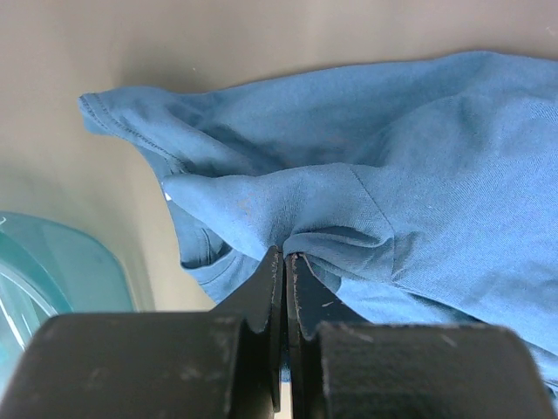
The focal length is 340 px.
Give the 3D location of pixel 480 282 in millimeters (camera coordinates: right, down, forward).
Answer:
(119, 44, 204)

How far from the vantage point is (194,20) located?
20.4 centimetres

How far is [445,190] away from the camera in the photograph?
17.6cm

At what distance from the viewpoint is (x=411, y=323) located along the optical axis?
0.033 meters

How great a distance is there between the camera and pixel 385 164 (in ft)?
0.603

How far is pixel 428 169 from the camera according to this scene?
175 mm

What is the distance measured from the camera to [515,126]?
0.543 feet

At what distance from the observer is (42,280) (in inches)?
9.28

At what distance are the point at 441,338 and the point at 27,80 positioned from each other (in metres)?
0.336

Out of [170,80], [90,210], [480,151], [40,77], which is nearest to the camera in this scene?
[480,151]

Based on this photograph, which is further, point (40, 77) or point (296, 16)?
point (40, 77)

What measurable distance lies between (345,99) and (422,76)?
0.042 metres

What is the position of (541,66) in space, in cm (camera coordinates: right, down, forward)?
(12.3, -6.8, 16.0)

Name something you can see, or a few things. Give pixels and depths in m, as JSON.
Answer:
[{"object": "blue shirt", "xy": [418, 157], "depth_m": 0.177}]

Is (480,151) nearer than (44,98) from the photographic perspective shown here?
Yes

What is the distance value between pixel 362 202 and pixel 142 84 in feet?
0.560

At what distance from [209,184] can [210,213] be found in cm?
1.7

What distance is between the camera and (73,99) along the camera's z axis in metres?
0.258
